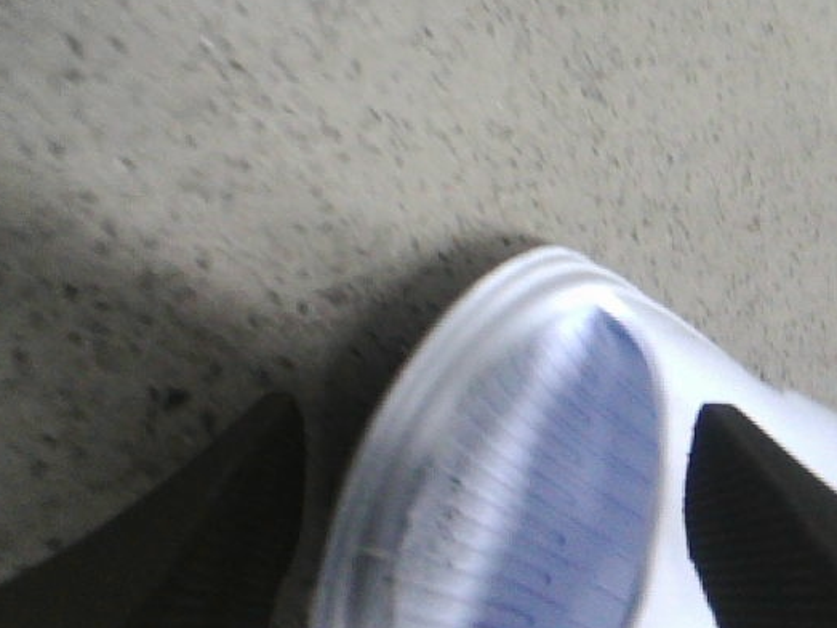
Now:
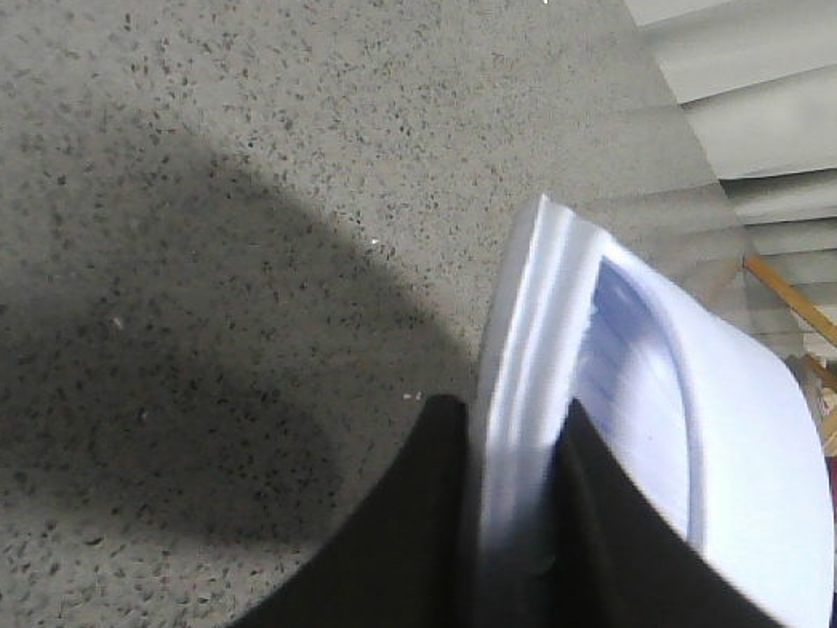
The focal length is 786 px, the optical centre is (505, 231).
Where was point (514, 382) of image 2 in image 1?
moved
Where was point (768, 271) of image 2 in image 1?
out of view
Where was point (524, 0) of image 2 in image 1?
out of view
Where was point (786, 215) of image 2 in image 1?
out of view
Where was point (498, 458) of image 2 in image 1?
moved
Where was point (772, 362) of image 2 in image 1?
moved
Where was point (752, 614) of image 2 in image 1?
on the gripper
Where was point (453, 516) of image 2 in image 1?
on the gripper
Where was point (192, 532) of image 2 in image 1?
out of view
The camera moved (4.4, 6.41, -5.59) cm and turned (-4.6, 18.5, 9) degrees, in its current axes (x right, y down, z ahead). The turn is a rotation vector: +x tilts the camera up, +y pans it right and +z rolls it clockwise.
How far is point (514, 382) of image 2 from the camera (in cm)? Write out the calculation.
Same point in image 1: it moved, so can't triangulate
Depth ~ 9.7 cm
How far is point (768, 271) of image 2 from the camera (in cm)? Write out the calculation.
Same point in image 1: out of view, so can't triangulate
Depth ~ 93.6 cm
